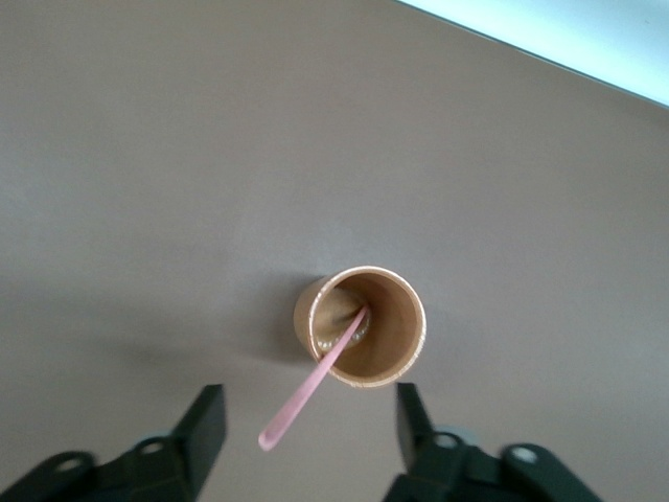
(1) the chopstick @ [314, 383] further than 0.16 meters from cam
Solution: yes
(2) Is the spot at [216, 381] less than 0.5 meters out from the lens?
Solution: yes
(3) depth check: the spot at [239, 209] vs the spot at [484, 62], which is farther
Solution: spot at [484, 62]
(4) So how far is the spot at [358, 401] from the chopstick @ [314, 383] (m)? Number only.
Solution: 0.164
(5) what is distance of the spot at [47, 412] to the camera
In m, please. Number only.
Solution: 0.324
